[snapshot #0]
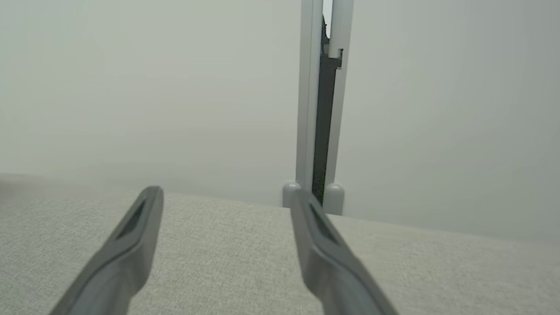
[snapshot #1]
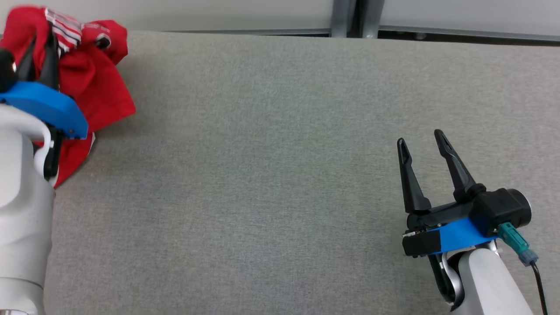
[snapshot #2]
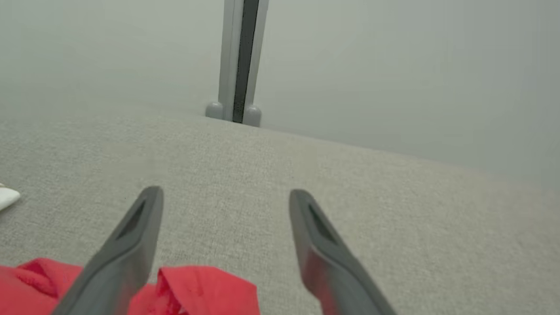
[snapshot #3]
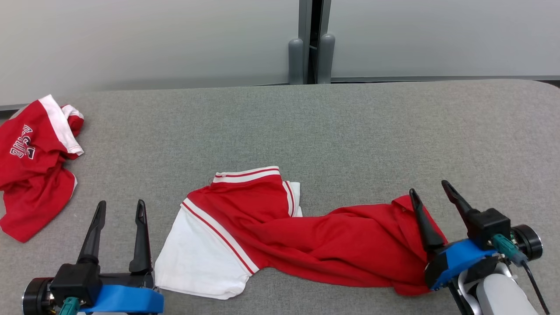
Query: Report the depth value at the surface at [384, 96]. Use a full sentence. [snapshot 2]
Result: Relative to the camera, the surface at [384, 96] sits at a depth of 67.9 cm.
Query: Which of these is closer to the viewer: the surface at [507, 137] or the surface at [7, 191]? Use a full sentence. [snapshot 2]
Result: Between the surface at [507, 137] and the surface at [7, 191], the one that comes first in depth is the surface at [7, 191].
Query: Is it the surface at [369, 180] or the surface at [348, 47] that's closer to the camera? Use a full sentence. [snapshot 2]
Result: Comparing the surface at [369, 180] and the surface at [348, 47], the smaller distance from the camera belongs to the surface at [369, 180].
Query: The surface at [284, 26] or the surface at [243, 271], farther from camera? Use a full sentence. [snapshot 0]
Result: Between the surface at [284, 26] and the surface at [243, 271], the object deeper in the scene is the surface at [284, 26].
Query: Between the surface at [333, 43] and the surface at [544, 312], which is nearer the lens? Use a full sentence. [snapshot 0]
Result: Of the two, the surface at [544, 312] and the surface at [333, 43], the one nearest the camera is the surface at [544, 312].
